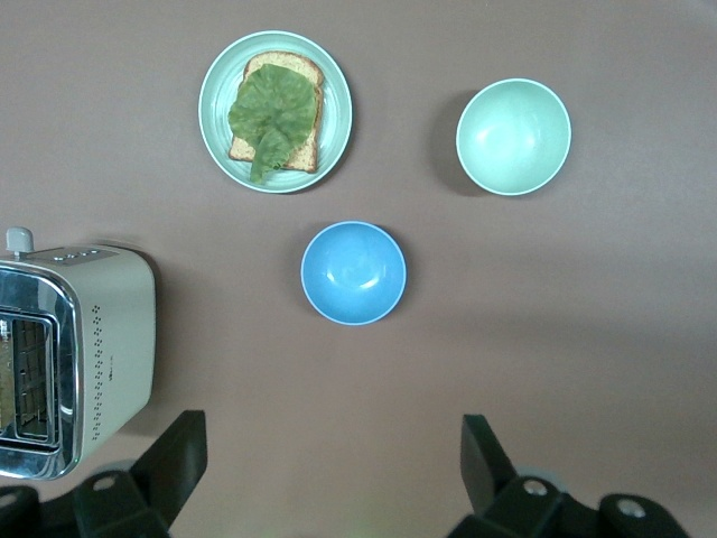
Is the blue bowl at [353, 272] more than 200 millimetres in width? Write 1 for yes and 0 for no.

0

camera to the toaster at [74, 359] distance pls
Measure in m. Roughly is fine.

Measured from the camera, the toaster at [74, 359] is 0.47 metres away.

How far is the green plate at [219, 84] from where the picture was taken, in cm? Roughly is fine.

Looking through the camera, the green plate at [219, 84] is about 56 centimetres away.

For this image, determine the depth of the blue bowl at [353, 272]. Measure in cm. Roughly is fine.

The blue bowl at [353, 272] sits 60 centimetres from the camera.

